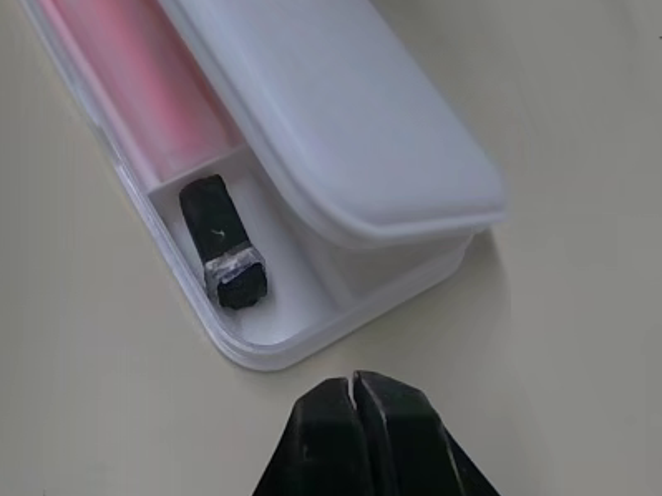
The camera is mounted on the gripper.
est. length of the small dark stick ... 4.0 centimetres
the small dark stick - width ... 1.5 centimetres
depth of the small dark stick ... 18.5 centimetres
